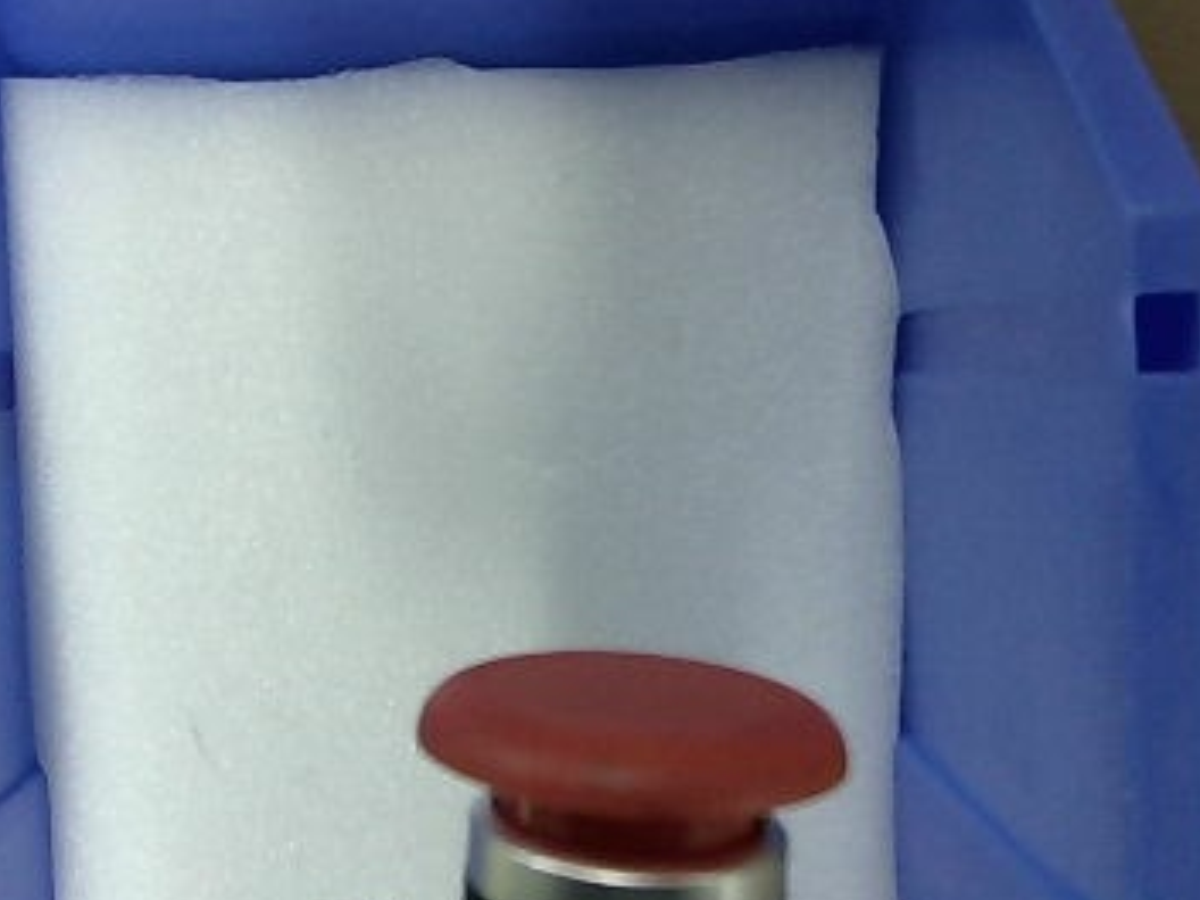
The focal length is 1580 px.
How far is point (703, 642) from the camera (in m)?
0.311
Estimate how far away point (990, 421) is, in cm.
25.5
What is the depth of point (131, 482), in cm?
31.2
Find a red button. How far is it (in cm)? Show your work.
Position in the image: (625, 758)
Opposite edges: (438, 758), (843, 758)
Span in the image = 843 - 438 = 405 px
Actual span ≈ 3.4 cm
Distance = focal length * actual span / span in the image = 1580 * 3.4 / 405 = 13.3 cm
